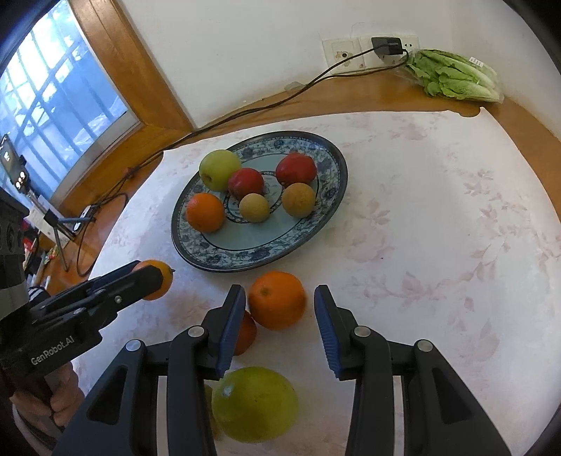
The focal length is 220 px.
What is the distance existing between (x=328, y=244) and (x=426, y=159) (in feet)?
0.441

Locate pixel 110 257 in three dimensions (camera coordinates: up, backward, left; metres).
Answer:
(-0.031, -0.245, 0.250)

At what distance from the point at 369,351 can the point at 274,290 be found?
63mm

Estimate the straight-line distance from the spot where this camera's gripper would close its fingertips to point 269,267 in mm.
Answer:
34

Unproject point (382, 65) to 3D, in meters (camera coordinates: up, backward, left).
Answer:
(0.399, -0.347, -0.237)

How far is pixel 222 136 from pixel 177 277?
26.3cm

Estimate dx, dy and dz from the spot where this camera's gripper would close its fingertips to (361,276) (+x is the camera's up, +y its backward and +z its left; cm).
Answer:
(1.0, -0.4, -5.1)

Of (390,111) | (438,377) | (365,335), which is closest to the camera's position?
(438,377)

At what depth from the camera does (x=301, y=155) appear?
17.3 cm

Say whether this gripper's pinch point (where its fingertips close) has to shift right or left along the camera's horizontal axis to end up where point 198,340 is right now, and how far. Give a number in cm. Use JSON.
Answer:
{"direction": "left", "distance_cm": 3.2}

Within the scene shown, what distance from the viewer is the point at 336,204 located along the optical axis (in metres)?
0.148

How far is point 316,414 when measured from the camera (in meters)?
0.093

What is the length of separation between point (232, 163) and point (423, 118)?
0.244 m

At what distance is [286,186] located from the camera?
6.97 inches

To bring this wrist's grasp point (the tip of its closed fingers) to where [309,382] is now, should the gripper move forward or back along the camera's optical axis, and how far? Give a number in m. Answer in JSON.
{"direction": "back", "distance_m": 0.023}

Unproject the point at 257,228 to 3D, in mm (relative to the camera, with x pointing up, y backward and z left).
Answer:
(6, -178, 20)

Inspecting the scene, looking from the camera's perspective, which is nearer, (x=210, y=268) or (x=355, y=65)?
(x=210, y=268)

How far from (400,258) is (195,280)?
16.2 centimetres

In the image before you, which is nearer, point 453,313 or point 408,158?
point 453,313

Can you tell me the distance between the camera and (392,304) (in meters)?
0.116

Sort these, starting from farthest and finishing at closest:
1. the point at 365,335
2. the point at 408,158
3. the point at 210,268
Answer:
the point at 408,158 > the point at 210,268 > the point at 365,335

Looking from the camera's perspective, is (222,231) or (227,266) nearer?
(227,266)

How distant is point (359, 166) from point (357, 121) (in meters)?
0.096

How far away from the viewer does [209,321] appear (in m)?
0.085

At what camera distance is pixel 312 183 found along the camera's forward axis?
186 millimetres

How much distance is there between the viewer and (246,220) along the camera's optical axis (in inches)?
7.38

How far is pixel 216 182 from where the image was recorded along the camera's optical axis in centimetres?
19.8
